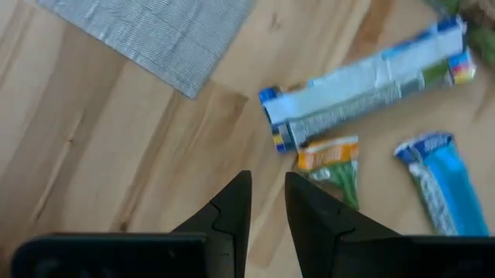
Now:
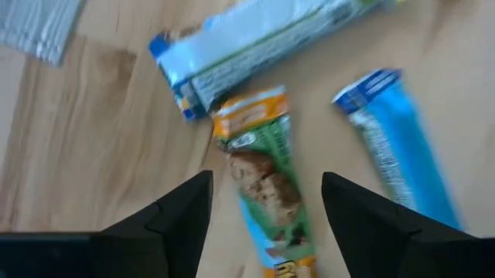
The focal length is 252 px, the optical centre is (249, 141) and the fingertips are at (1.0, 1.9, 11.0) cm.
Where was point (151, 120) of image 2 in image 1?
[250, 148]
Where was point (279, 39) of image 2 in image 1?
[362, 102]
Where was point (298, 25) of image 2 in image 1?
[378, 93]
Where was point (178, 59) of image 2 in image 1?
[282, 106]
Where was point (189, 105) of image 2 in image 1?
[282, 141]
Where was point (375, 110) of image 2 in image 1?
[429, 165]
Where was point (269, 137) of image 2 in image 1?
[343, 175]
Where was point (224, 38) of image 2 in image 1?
[322, 96]
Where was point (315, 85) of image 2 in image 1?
[382, 139]
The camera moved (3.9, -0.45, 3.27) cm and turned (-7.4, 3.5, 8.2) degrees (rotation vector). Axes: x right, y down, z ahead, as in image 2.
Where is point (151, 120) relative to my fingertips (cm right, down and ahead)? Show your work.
Match in image 1: (250, 148)
Lens distortion: small
Corrected for the turn = (250, 148) rotated by (7.4, -3.5, -8.2) degrees = (233, 116)
Disparity in x = 233 - 151 = 82 px
Pixels from centre = 233 - 249 = -16 px
Depth = (focal length · move right - pixels from centre · move ahead) / disparity = (252 · 3.9 - (-16) · 3.27) / 82 = (982.8 - (-52.32)) / 82 = 1035.12 / 82 = 12.6 cm
Right of the camera = (x - centre x) · depth / focal length = (151 - 249) · 12.6 / 252 = -4.9 cm
Down from the camera = (y - centre y) · depth / focal length = (120 - 141) · 12.6 / 252 = -1.0 cm
From the fingertips = (right, down, depth) - fingertips = (-4.9, -1.0, 12.6) - (1.0, 1.9, 11.0) = (-5.9, -2.9, 1.6) cm
Would the fingertips close on that exact spot? no
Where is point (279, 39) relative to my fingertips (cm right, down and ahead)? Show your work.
Match in image 1: (362, 102)
Lens distortion: small
Corrected for the turn = (362, 102) rotated by (7.4, -3.5, -8.2) degrees = (338, 54)
Disparity in x = 338 - 279 = 59 px
Pixels from centre = 338 - 249 = 89 px
Depth = (focal length · move right - pixels from centre · move ahead) / disparity = (252 · 3.9 - 89 · 3.27) / 59 = (982.8 - 291.03) / 59 = 691.77 / 59 = 11.7 cm
Right of the camera = (x - centre x) · depth / focal length = (279 - 249) · 11.7 / 252 = 1.4 cm
Down from the camera = (y - centre y) · depth / focal length = (39 - 141) · 11.7 / 252 = -4.7 cm
From the fingertips = (right, down, depth) - fingertips = (1.4, -4.7, 11.7) - (1.0, 1.9, 11.0) = (0.4, -6.6, 0.7) cm
Would the fingertips close on that exact spot? no
